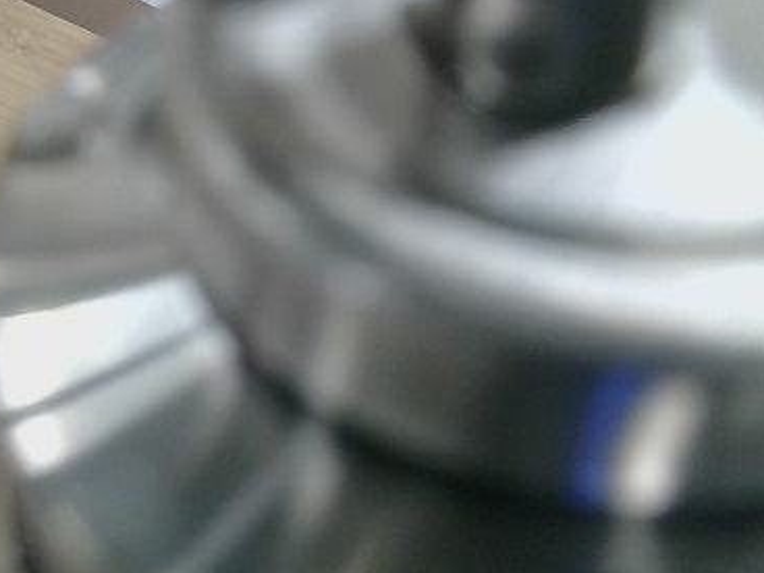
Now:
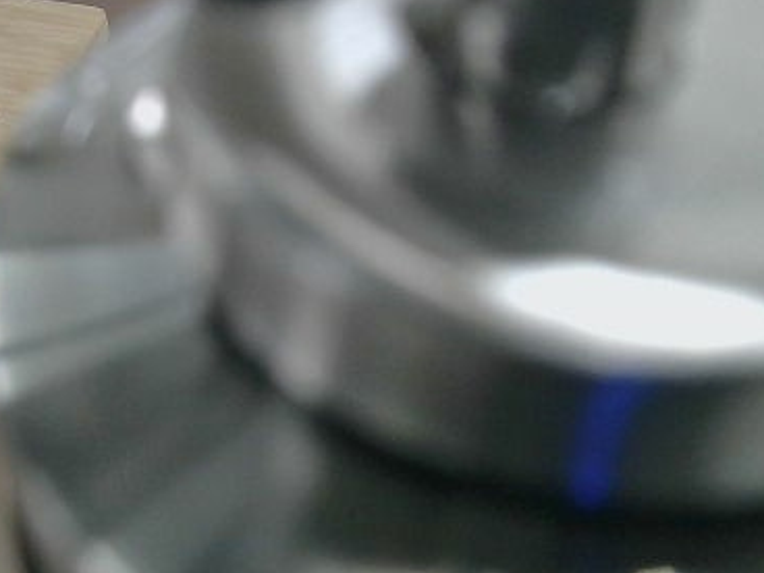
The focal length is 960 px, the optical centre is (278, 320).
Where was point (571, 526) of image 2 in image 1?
moved
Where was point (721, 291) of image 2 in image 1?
hidden
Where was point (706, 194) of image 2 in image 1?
hidden
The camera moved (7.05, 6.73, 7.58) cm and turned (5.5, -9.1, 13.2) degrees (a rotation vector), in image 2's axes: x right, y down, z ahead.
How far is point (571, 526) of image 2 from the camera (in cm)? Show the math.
Same point in image 1: it moved, so can't triangulate
Depth by eye ≈ 17.2 cm
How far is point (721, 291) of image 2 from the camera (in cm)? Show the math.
Same point in image 1: hidden, so can't triangulate
Depth by eye ≈ 20.3 cm
